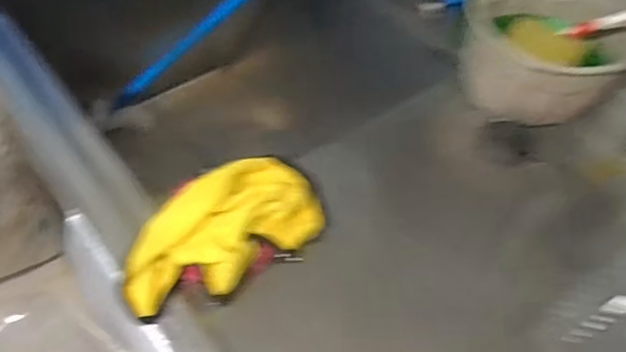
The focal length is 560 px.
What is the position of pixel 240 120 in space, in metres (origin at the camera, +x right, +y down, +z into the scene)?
(-0.155, -0.112, 1.171)

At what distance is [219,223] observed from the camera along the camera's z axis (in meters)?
0.488

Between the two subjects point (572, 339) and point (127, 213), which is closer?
point (572, 339)

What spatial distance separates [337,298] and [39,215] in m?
0.887

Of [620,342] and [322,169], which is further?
[322,169]

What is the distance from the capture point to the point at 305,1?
0.942 meters

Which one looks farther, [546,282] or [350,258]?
[350,258]

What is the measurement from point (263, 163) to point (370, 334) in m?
0.202

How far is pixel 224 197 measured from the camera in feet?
1.736

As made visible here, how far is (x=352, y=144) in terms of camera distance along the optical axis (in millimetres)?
591

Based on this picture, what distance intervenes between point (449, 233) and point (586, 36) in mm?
265

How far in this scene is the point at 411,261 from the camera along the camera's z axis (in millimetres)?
571

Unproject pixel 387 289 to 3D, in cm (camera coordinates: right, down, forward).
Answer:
(7.1, 11.4, 56.6)

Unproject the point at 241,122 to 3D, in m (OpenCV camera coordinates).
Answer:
(-0.154, -0.109, 1.174)

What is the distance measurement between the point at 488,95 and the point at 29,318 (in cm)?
68.9

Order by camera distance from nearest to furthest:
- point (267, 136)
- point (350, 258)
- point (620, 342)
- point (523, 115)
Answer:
point (620, 342), point (350, 258), point (523, 115), point (267, 136)

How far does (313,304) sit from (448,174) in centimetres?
20.4

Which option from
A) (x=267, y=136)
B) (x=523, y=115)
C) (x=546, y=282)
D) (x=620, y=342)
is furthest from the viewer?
(x=267, y=136)

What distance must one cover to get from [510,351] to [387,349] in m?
0.109

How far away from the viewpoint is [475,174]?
2.066ft

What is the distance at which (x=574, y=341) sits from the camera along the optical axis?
0.484 m

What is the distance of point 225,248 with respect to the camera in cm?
48.5

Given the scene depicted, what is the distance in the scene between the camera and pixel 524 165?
62.9 centimetres
